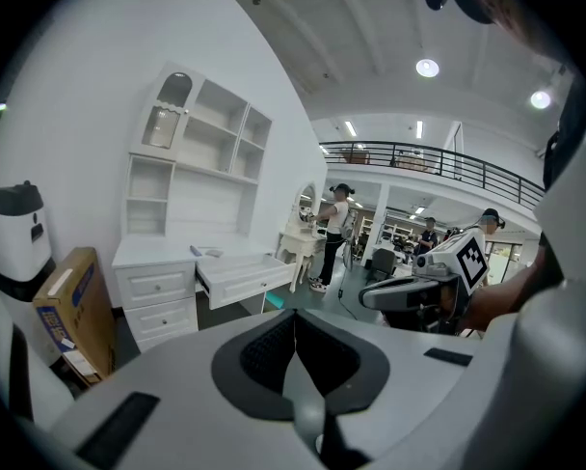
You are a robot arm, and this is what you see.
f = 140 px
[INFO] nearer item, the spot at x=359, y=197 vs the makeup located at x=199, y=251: The makeup located at x=199, y=251.
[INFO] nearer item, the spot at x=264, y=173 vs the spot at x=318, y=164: The spot at x=264, y=173.
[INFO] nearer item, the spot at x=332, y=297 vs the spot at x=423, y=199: The spot at x=332, y=297.
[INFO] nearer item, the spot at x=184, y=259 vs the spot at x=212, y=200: The spot at x=184, y=259.
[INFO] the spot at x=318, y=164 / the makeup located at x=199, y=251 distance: 2.3 meters.
